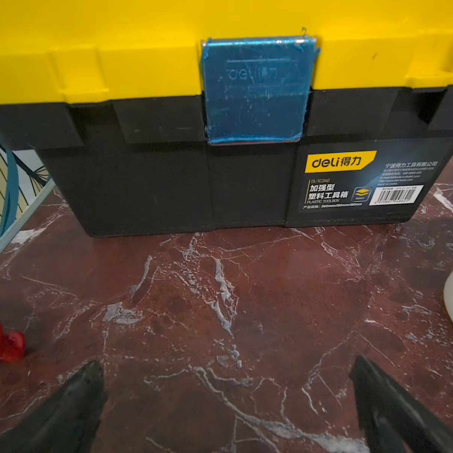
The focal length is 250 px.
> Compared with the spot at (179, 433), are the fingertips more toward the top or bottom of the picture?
The fingertips are closer to the top edge than the spot at (179, 433).
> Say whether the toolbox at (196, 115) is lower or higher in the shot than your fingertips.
In the shot, the toolbox at (196, 115) appears higher than the fingertips.
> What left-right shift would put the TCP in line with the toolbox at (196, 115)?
I'd say 2 cm to the left.
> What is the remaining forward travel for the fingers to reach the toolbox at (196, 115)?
11 cm.
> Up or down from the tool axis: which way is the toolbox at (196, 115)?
Shift up.
